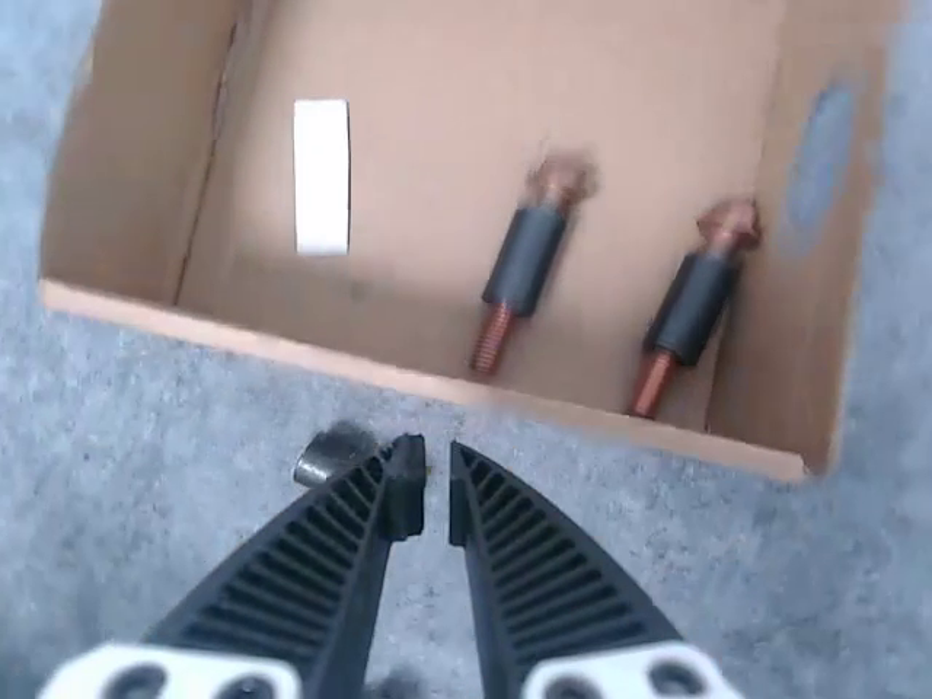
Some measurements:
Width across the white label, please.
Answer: Approximately 1.9 cm
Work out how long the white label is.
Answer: Approximately 5.3 cm
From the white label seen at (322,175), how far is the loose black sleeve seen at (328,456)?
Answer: Approximately 9.4 cm
